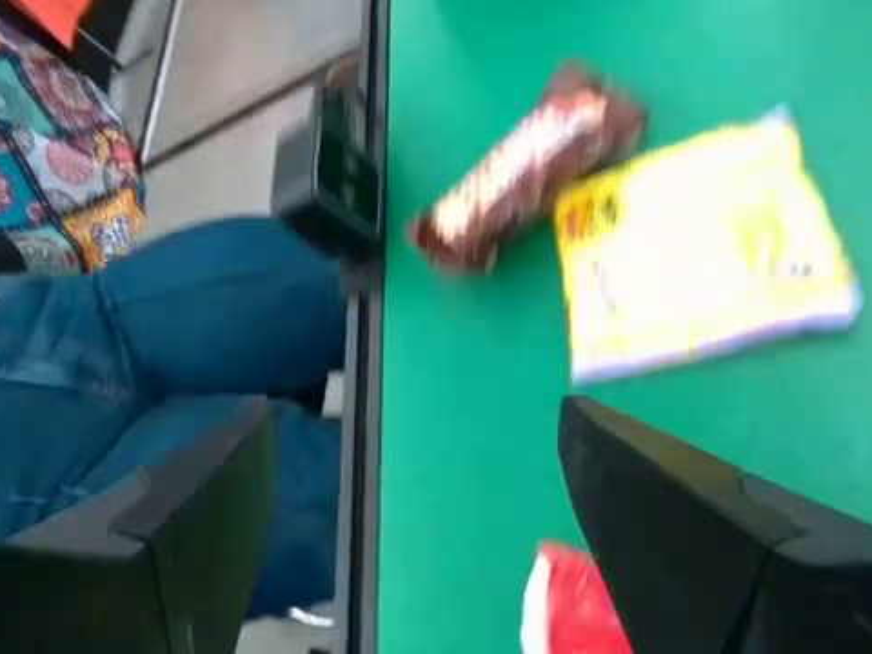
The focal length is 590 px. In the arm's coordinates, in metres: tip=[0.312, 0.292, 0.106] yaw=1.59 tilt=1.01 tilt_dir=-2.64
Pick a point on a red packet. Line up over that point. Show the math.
Red packet: at (576, 600)
Spot straight below the gripper: (598, 506)
Gap right in the picture ≈ -0.010 m
Gap up in the picture ≈ -0.026 m
Picture right, in the arm's axes = (cos(yaw), sin(yaw)) = (cos(1.59), sin(1.59)) = (-0.019, 1.000)
Picture up, in the arm's axes = (-sin(yaw), cos(yaw)) = (-1.000, -0.019)
Move = gap right · picture right + gap up · picture up = -0.010 · (-0.019, 1.000) + (-0.026) · (-1.000, -0.019) = (0.026, -0.010) m
Target = tip + move = (0.312, 0.292) + (0.026, -0.010) = (0.338, 0.282) m
Distance to move = √(0.026² + (-0.010)²) = 0.028 m
Lined up before the move (within 0.02 m)? 0.028 ≥ 0.02, so no
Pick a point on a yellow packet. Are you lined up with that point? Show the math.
Yellow packet: at (696, 246)
Spot straight below the gripper: (598, 506)
Gap right in the picture ≈ 0.047 m
Gap up in the picture ≈ 0.076 m
Picture right, in the arm's axes = (cos(yaw), sin(yaw)) = (cos(1.59), sin(1.59)) = (-0.019, 1.000)
Picture up, in the arm's axes = (-sin(yaw), cos(yaw)) = (-1.000, -0.019)
Move = gap right · picture right + gap up · picture up = 0.047 · (-0.019, 1.000) + 0.076 · (-1.000, -0.019) = (-0.077, 0.046) m
Target = tip + move = (0.312, 0.292) + (-0.077, 0.046) = (0.235, 0.338) m
Distance to move = √((-0.077)² + 0.046²) = 0.090 m
Lined up (within 0.02 m)? 0.090 ≥ 0.02, so no
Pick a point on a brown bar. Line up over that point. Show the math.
Brown bar: at (525, 164)
Spot straight below the gripper: (598, 506)
Gap right in the picture ≈ 0.004 m
Gap up in the picture ≈ 0.116 m
Picture right, in the arm's axes = (cos(yaw), sin(yaw)) = (cos(1.59), sin(1.59)) = (-0.019, 1.000)
Picture up, in the arm's axes = (-sin(yaw), cos(yaw)) = (-1.000, -0.019)
Move = gap right · picture right + gap up · picture up = 0.004 · (-0.019, 1.000) + 0.116 · (-1.000, -0.019) = (-0.116, 0.002) m
Target = tip + move = (0.312, 0.292) + (-0.116, 0.002) = (0.196, 0.294) m
Distance to move = √((-0.116)² + 0.002²) = 0.116 m
Lined up before the move (within 0.02 m)? 0.116 ≥ 0.02, so no
